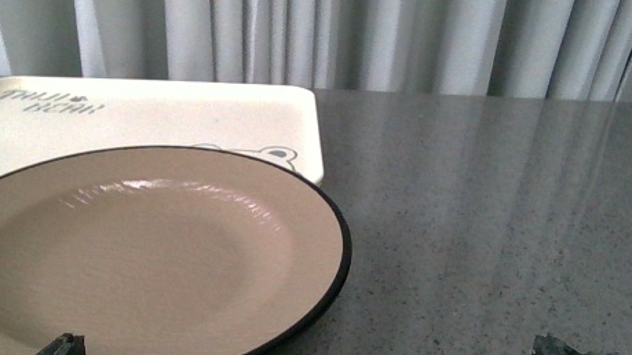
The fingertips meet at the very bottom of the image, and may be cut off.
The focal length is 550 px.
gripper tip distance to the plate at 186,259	0.222 meters.
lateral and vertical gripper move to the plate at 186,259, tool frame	0.047 meters to the left / 0.105 meters down.
